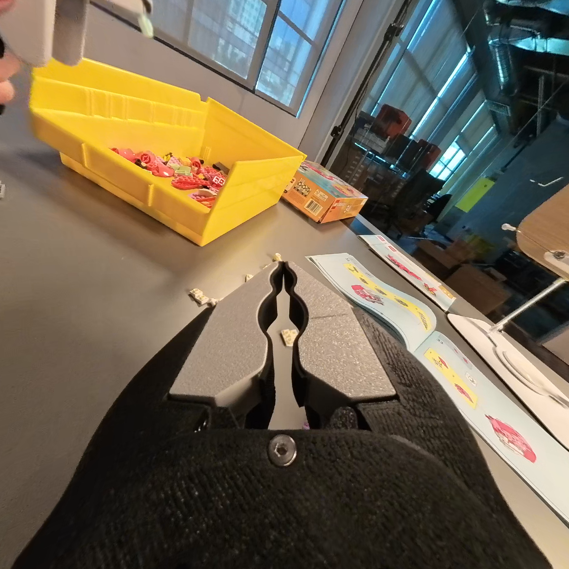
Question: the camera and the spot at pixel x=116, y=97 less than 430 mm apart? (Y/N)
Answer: Y.

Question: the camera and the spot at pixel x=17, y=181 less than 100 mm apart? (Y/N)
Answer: N.

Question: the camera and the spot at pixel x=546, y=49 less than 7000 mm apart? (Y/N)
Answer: Y.

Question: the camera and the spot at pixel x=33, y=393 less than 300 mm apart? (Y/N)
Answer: Y.

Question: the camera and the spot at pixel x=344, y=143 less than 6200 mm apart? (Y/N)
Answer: Y.

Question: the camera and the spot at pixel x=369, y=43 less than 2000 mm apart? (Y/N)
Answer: N.

